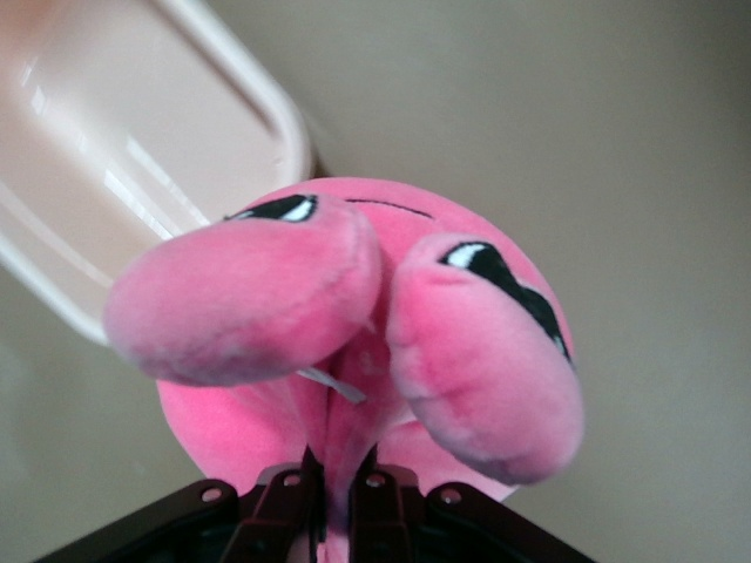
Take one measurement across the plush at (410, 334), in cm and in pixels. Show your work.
Actual span ≈ 13.2 cm
Opposite edges: (180, 441), (540, 274)
Apparent span = √((540 − 180)² + (441 − 274)²) = 397 px
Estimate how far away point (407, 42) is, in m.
0.407
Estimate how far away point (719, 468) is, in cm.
46.8
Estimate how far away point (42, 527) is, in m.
0.577
